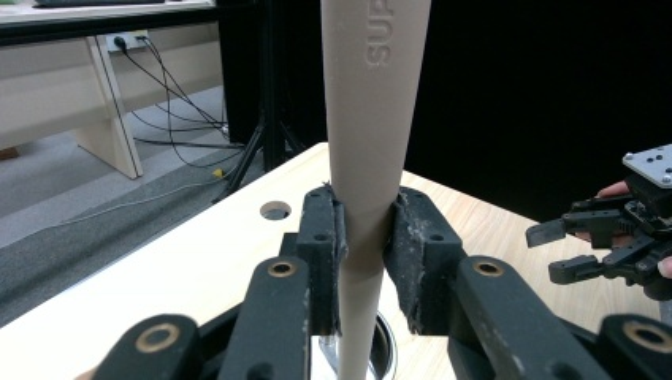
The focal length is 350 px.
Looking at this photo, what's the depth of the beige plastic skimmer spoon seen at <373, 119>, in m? 0.082
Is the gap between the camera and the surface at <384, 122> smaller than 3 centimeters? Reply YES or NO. NO
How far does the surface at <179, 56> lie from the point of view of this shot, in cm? 163.9
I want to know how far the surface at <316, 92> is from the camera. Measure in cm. 156.2
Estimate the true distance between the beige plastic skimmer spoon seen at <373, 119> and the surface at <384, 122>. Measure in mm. 3
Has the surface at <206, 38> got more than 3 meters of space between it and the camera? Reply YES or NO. NO
